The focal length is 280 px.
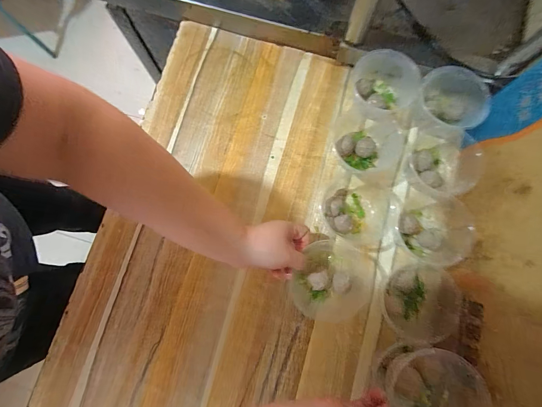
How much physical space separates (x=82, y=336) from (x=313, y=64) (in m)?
0.59

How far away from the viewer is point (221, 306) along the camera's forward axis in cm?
44.5

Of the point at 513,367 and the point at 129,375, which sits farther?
the point at 129,375

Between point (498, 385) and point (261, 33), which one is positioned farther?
point (261, 33)

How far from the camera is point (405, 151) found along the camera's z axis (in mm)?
468

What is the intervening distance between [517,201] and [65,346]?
0.66m

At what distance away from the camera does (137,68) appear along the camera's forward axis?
1.29m

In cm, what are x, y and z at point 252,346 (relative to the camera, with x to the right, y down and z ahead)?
(-2.8, 21.9, 43.1)

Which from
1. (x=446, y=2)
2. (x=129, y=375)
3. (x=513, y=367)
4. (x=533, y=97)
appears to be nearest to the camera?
(x=513, y=367)

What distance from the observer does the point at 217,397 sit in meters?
0.41

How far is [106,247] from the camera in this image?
458 millimetres

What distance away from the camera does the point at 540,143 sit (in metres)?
0.34

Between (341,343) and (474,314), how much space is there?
186mm

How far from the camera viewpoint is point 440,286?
433 millimetres

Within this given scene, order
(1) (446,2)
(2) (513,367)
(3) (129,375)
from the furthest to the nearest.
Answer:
1. (1) (446,2)
2. (3) (129,375)
3. (2) (513,367)

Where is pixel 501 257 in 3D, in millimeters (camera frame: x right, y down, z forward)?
(291, 68, 355)

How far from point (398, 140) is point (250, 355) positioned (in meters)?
0.42

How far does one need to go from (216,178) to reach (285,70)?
0.23 meters

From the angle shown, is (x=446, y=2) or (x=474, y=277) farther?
(x=446, y=2)

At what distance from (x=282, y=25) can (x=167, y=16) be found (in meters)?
0.23

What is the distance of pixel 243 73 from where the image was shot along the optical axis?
1.708 ft

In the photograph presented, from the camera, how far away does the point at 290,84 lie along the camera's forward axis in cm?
51.2

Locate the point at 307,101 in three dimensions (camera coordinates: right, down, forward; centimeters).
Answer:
(6.6, -18.5, 50.7)
